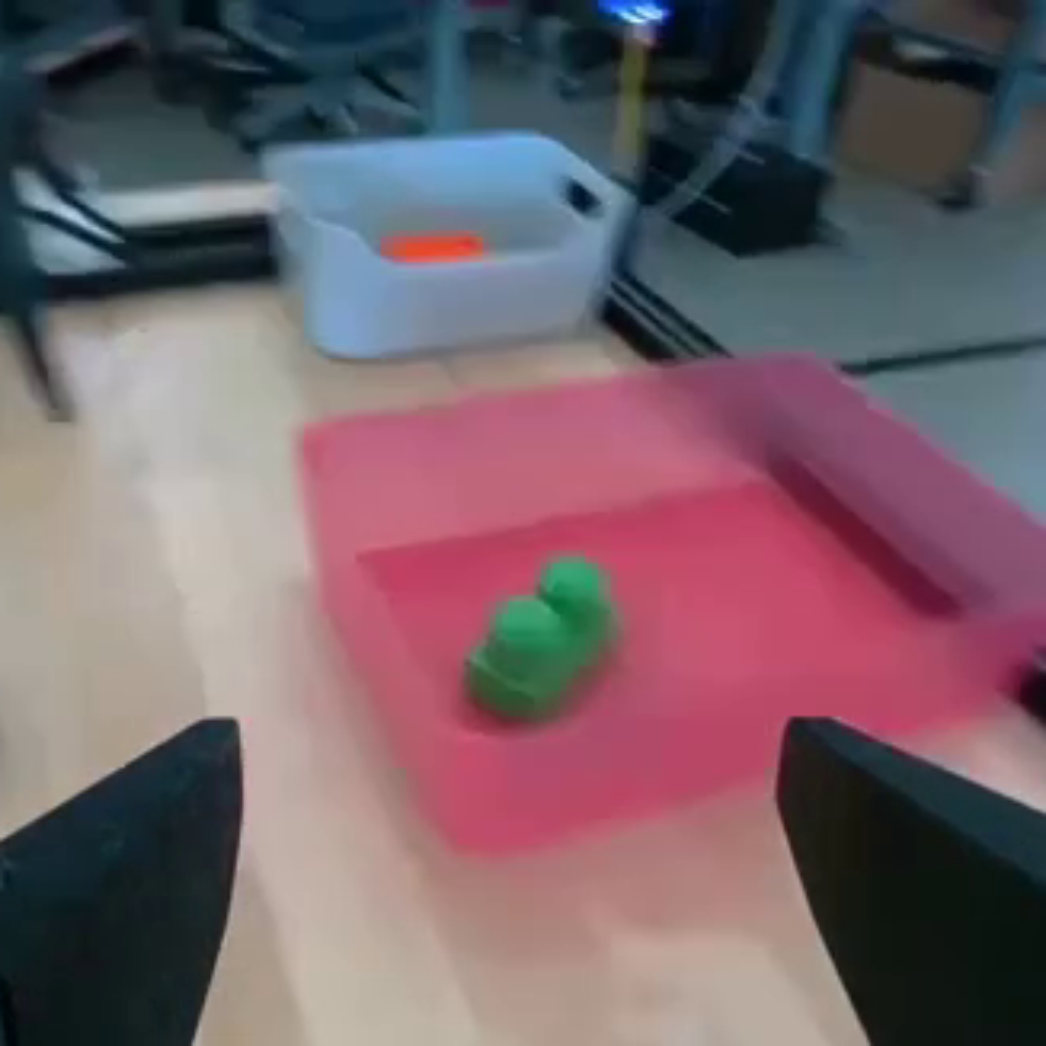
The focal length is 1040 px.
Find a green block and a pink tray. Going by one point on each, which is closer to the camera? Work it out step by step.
Green block: pixel (551, 634), depth ≈ 35.9 cm
Pink tray: pixel (842, 586), depth ≈ 43.9 cm
Comparison: 35.9 < 43.9
Closer: green block
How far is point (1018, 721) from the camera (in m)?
0.384
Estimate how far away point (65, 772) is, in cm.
34.9
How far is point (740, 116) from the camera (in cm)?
300.6
